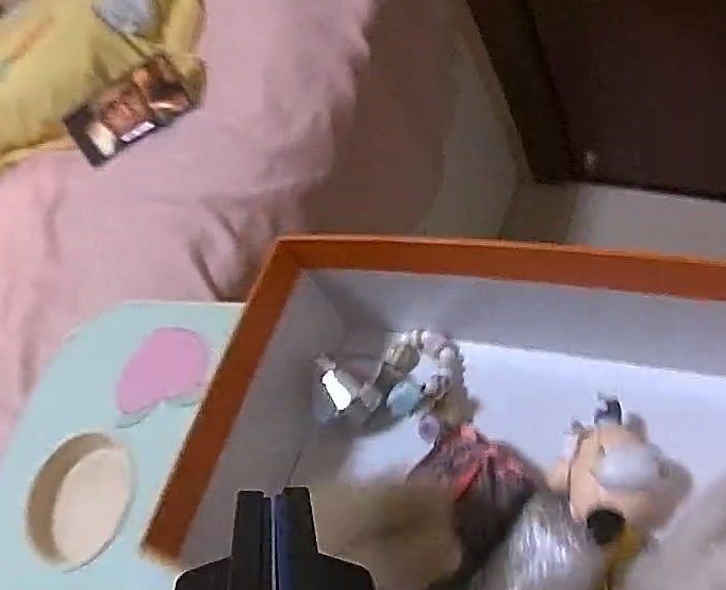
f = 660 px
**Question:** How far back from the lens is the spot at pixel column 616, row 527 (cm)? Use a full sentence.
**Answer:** Measured from the camera, the spot at pixel column 616, row 527 is 18.0 centimeters away.

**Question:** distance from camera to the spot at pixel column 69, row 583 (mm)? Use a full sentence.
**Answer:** The range from the camera to the spot at pixel column 69, row 583 is 269 millimeters.

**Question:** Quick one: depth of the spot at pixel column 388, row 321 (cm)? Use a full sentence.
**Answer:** In camera coordinates, the spot at pixel column 388, row 321 has a depth of 26.5 centimeters.

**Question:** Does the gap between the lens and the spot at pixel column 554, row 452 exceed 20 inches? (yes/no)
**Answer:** no

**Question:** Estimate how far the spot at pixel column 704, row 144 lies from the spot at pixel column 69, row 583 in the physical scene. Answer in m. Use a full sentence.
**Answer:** Taking depth into account, the spot at pixel column 69, row 583 and the spot at pixel column 704, row 144 are 0.868 meters apart.

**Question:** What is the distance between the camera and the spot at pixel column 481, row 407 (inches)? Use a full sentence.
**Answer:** The distance from the camera to the spot at pixel column 481, row 407 is 9.6 inches.

